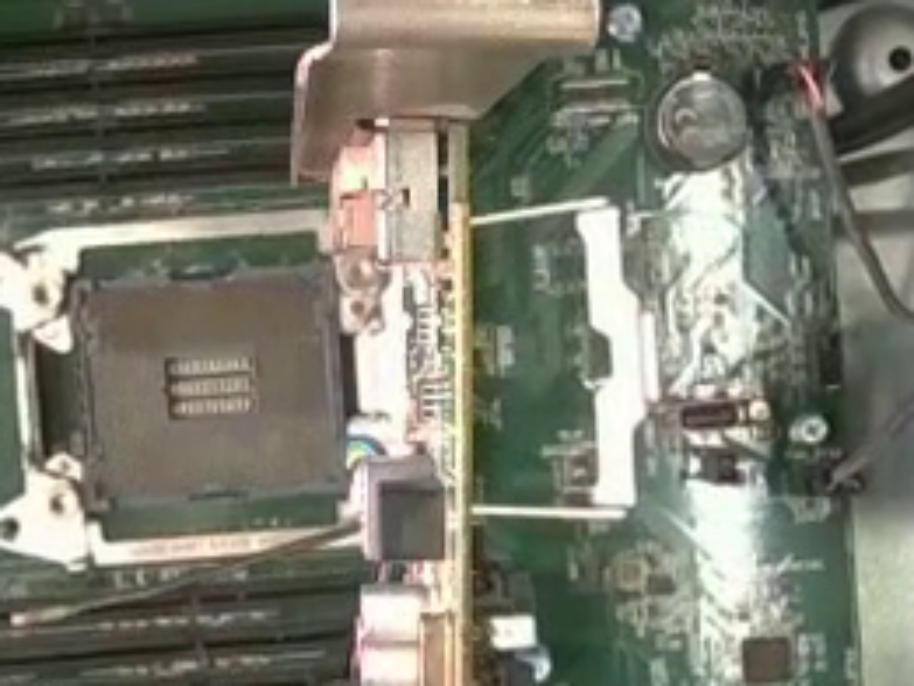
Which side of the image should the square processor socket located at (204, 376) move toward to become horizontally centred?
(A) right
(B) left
A
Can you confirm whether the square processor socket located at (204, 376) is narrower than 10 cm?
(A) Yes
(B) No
A
